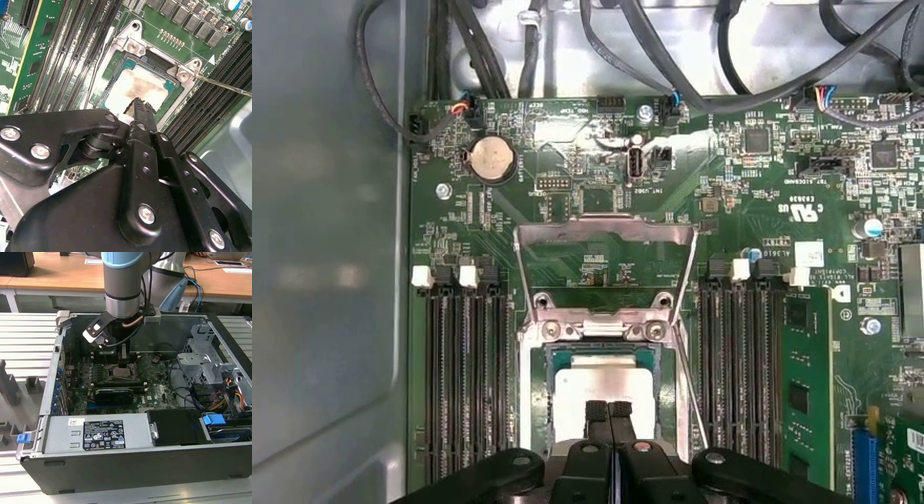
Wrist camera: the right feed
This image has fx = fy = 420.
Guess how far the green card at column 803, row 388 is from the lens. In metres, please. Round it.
About 0.16 metres.
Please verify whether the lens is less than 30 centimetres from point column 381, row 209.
Yes.
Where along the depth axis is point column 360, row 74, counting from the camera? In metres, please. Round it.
About 0.16 metres.
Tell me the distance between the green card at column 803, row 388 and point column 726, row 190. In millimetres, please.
About 90 millimetres.
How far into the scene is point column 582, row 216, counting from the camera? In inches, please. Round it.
About 8 inches.
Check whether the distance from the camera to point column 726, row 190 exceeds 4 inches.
Yes.
